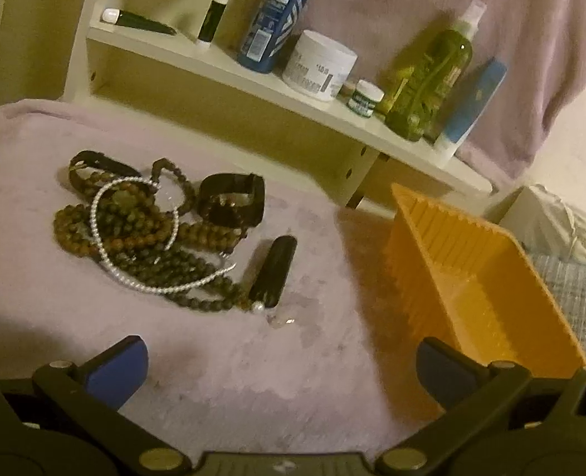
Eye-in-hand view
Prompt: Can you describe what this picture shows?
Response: A gripper's view of a pinkish cloth-covered surface with a pile of beaded jewelry and a few small items, an orange-yellow container to the right, and a shelf of bottles and jars behind.

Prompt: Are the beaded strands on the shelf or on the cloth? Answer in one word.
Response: Cloth

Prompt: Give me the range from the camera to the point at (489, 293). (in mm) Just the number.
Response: 455

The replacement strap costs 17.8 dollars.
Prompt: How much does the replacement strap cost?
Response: 17.8 dollars

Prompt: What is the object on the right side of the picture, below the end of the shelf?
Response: An orange-yellow open container

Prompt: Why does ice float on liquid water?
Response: Ice floats because it is less dense than liquid water.

